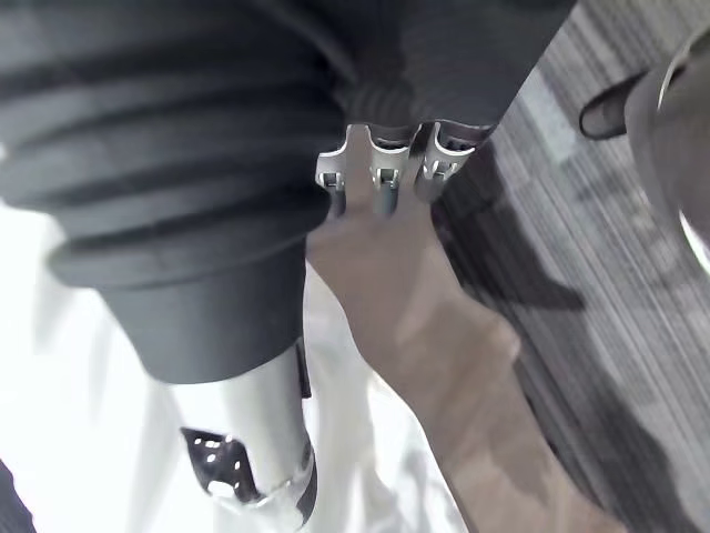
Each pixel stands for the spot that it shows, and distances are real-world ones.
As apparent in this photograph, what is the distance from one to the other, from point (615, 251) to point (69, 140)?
70.4 centimetres

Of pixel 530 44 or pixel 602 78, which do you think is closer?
pixel 530 44

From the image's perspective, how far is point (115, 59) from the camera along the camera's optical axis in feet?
0.136

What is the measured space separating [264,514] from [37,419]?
0.145 m

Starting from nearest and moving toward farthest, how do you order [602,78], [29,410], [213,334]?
[213,334]
[29,410]
[602,78]

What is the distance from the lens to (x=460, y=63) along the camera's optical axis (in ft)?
0.232

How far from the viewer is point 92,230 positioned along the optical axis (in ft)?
0.166

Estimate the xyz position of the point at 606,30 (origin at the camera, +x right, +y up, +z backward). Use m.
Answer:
(0.399, 0.382, -0.510)

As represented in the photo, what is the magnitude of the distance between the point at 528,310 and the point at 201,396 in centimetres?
68.3

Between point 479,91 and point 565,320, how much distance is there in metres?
0.653

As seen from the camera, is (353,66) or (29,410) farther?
(29,410)

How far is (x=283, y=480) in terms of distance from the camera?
75 mm

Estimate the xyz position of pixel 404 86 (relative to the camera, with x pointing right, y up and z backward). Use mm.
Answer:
(13, 43, -74)

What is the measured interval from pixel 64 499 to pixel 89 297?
0.091 meters

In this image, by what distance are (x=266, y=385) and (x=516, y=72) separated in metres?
0.087

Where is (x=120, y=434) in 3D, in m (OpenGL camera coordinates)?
(-0.106, -0.073, -0.157)

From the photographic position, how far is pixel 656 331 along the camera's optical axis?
548mm

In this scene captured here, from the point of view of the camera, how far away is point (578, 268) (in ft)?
1.924

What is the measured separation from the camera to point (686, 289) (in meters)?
0.521

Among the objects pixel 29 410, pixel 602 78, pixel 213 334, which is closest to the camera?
pixel 213 334

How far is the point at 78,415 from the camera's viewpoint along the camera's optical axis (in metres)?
0.154

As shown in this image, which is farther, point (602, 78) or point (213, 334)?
point (602, 78)

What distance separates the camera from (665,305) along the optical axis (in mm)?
537
